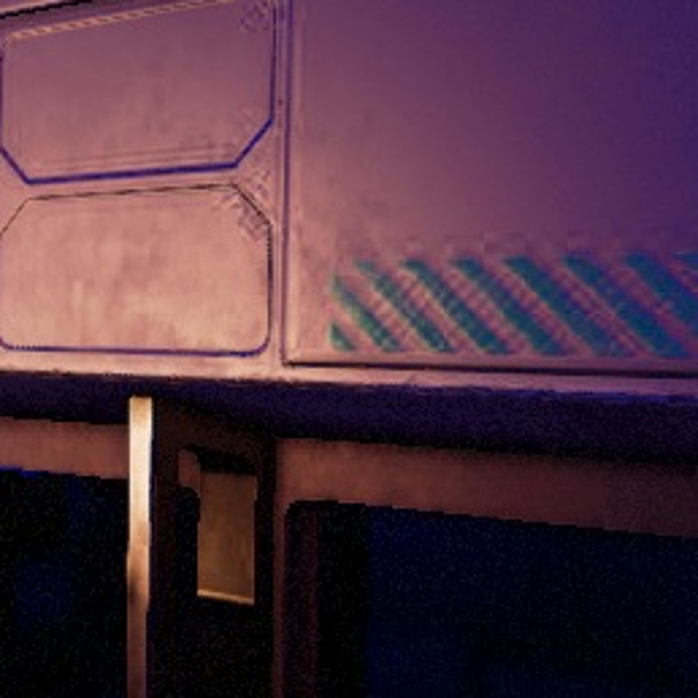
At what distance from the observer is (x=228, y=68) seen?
139 centimetres

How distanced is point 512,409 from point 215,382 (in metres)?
0.48

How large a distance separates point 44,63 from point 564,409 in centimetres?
108

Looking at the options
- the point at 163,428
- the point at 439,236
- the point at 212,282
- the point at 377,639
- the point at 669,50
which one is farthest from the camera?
the point at 377,639

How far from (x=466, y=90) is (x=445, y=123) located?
53 millimetres

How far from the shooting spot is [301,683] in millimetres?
2032

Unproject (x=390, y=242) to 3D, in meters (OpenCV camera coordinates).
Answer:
(0.06, -0.16, 1.28)

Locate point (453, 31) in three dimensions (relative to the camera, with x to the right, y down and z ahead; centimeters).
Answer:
(15, -46, 124)

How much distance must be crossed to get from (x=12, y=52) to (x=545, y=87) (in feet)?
3.22

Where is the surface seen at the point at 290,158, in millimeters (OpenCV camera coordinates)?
(-94, -299, 1343)

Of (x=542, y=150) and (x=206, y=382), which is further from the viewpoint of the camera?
(x=206, y=382)

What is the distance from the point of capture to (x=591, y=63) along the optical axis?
46.0 inches

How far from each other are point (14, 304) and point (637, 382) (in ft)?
3.54

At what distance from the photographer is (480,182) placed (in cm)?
123

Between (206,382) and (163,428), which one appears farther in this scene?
(163,428)

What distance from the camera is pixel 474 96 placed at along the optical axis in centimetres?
123

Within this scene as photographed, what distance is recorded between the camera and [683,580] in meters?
1.80

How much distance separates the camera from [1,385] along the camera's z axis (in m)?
1.71

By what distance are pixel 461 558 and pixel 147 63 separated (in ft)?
4.08

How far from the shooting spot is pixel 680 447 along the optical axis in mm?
1453

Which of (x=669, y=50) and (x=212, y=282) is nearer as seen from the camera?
(x=669, y=50)

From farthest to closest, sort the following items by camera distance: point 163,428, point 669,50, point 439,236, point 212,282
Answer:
1. point 163,428
2. point 212,282
3. point 439,236
4. point 669,50

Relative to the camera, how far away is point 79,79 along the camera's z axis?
150 centimetres
